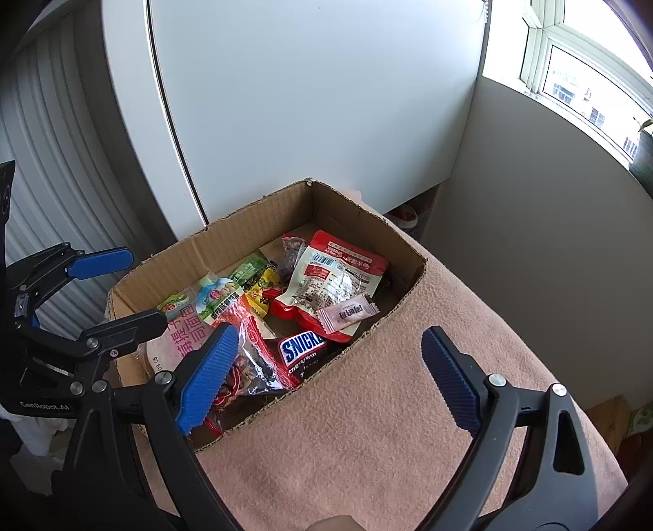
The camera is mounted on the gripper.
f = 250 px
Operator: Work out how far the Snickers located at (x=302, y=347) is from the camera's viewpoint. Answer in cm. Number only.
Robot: 16.9
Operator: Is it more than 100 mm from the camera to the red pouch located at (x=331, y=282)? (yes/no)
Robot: Yes
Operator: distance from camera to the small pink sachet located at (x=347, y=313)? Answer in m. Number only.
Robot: 0.201
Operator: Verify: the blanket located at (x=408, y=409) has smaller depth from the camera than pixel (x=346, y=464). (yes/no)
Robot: No
